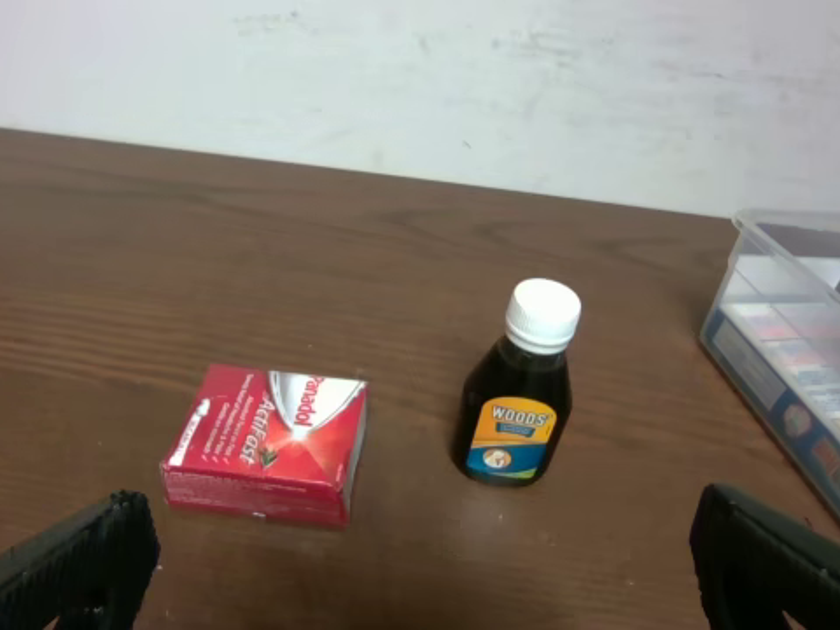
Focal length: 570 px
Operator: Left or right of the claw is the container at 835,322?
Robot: right
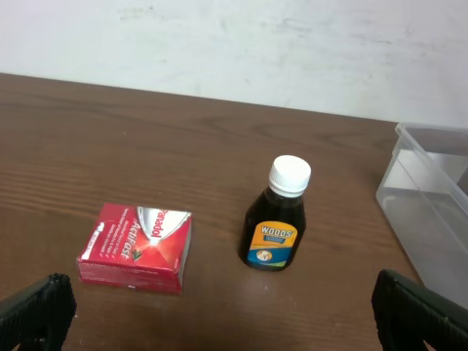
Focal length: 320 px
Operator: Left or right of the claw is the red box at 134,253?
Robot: left
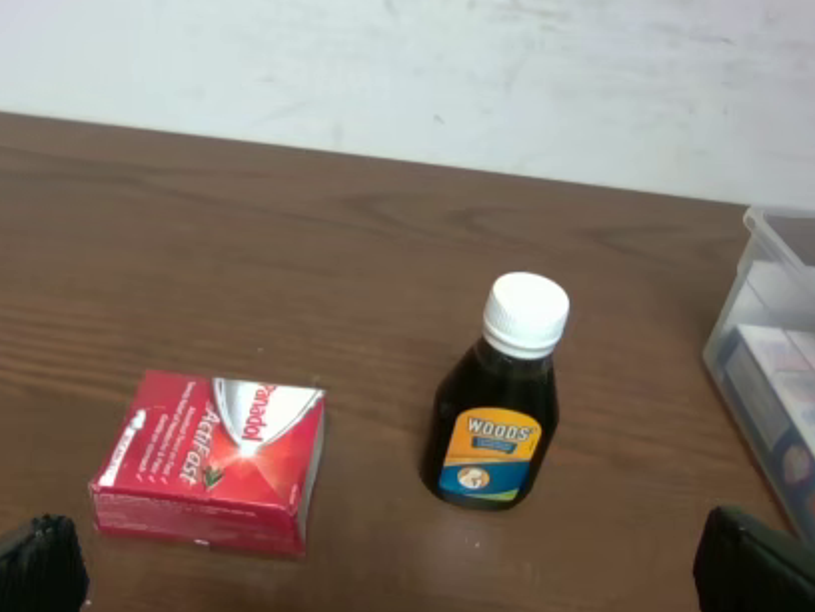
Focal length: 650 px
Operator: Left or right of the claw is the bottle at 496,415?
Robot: right
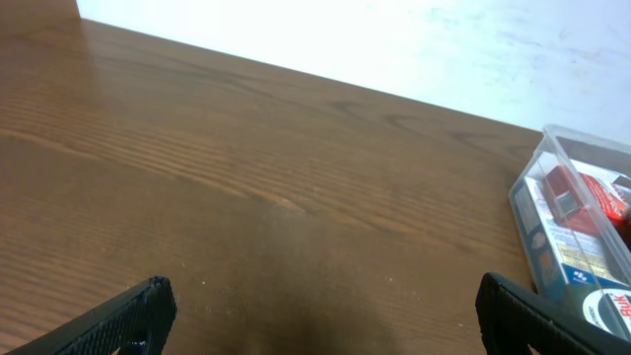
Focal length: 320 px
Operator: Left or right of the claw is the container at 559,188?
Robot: right
